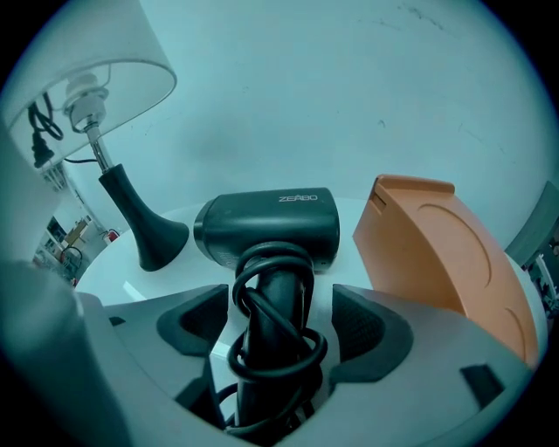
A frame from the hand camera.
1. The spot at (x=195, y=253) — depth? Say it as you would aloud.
Six inches.
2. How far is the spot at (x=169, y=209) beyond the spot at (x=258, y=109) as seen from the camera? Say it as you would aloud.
Five inches.
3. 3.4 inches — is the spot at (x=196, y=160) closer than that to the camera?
No.
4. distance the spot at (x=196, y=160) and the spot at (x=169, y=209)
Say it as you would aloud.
Six inches.
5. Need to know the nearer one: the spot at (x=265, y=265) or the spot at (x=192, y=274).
The spot at (x=265, y=265).
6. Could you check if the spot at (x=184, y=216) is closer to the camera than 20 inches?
Yes.
